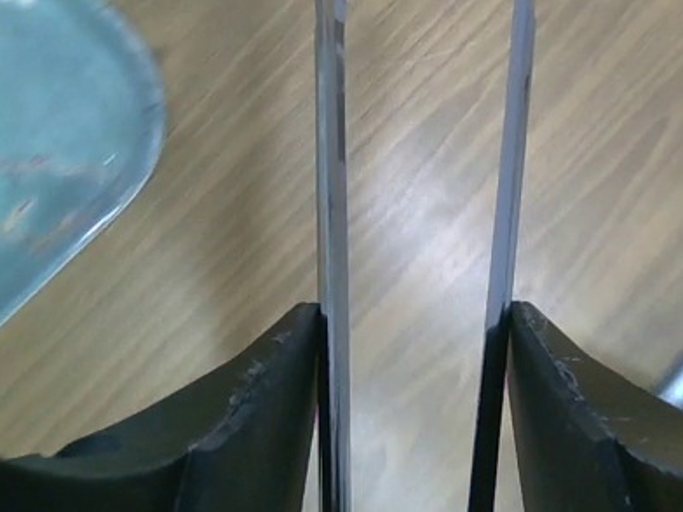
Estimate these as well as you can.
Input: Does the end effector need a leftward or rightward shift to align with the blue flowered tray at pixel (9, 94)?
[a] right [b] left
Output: b
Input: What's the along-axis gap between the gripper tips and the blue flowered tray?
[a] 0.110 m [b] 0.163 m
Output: a
